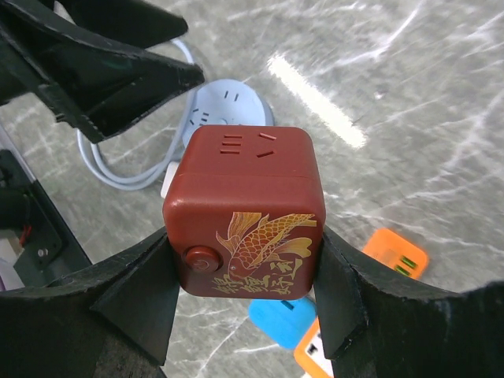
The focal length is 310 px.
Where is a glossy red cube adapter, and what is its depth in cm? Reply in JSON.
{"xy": [244, 209], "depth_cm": 10.2}
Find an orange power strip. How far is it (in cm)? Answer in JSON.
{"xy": [390, 250], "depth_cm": 27.2}
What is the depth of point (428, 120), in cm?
29.1
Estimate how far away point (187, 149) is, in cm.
12.8
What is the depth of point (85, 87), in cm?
18.7
